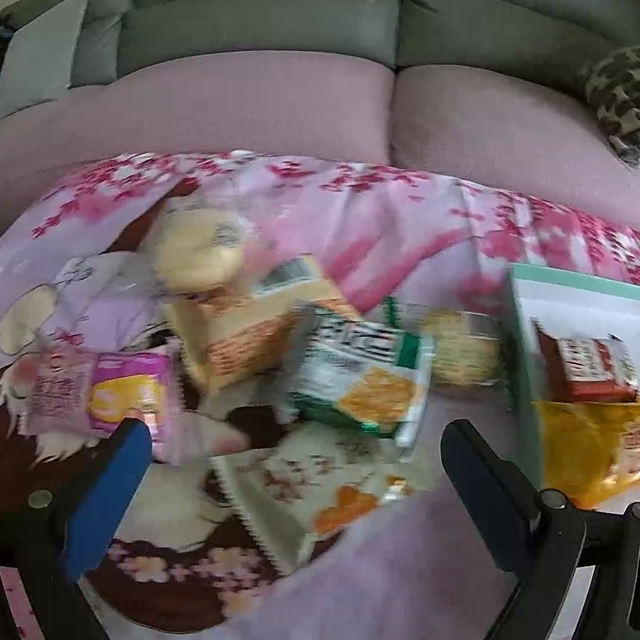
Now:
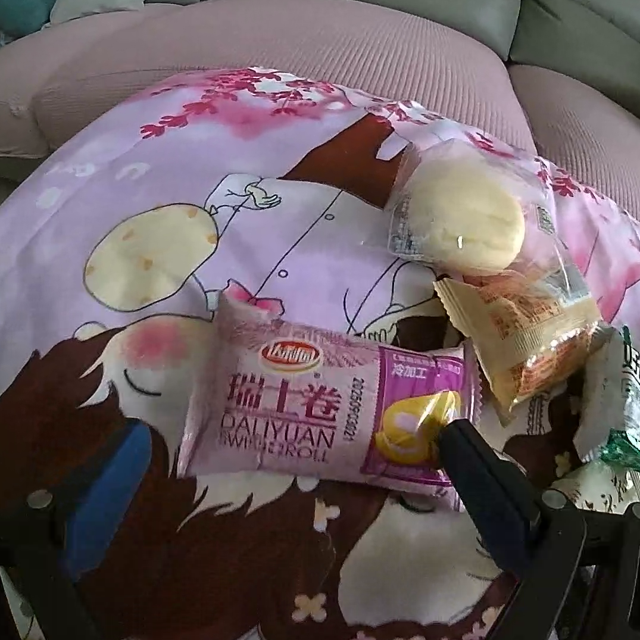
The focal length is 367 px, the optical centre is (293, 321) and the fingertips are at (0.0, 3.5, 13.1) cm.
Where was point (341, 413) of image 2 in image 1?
[72, 391]
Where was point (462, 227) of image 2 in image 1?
[172, 261]
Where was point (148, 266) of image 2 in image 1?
[23, 327]
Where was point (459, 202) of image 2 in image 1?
[171, 244]
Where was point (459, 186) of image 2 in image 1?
[175, 231]
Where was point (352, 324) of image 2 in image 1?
[120, 342]
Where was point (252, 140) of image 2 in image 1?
[94, 226]
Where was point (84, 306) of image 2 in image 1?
out of view
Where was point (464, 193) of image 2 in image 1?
[176, 236]
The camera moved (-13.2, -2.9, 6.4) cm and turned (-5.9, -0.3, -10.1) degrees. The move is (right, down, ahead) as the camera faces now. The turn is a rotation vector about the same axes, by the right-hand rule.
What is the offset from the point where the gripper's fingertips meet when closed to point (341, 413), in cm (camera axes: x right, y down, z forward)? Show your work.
Match in image 1: (72, 391)
Lens distortion: too large to triangulate
Estimated depth ≈ 10.5 cm
Right of the camera = (x − centre x) × depth / focal length = (341 − 293) × 10.5 / 367 = 1.4 cm
Down from the camera = (y − centre y) × depth / focal length = (413 − 321) × 10.5 / 367 = 2.6 cm
From the fingertips = (right, down, depth) − fingertips = (1.4, 2.6, 10.5) − (0.0, 3.5, 13.1) = (1.4, -0.9, -2.6) cm
Would closing now pinch that exact spot? maybe
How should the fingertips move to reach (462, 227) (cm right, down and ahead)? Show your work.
Match in image 1: (172, 261)
Lens distortion: too large to triangulate
Estimated depth ≈ 13.8 cm
Right of the camera ≈ 7.1 cm
Down from the camera ≈ -3.9 cm
From the fingertips = (right, down, depth) − fingertips = (7.1, -3.9, 13.8) − (0.0, 3.5, 13.1) = (7.1, -7.4, 0.7) cm
Would closing now pinch that exact spot? no
